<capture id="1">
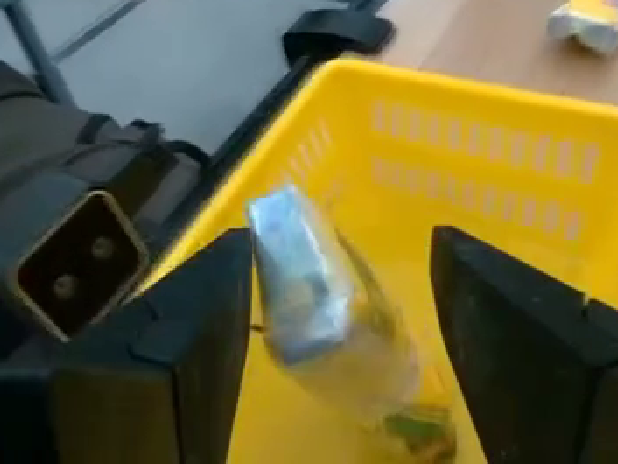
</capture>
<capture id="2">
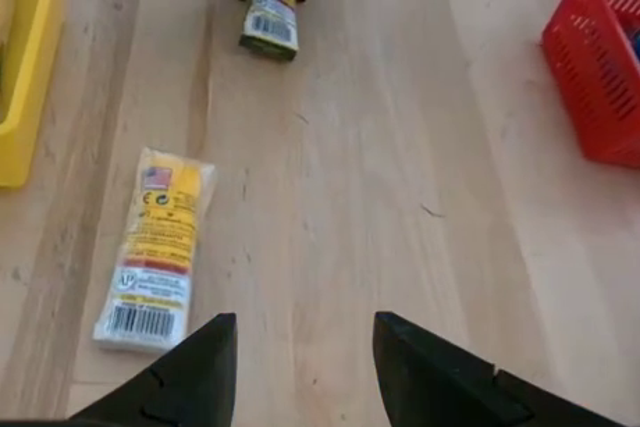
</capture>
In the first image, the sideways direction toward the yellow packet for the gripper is right.
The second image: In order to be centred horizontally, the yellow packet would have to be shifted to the right.
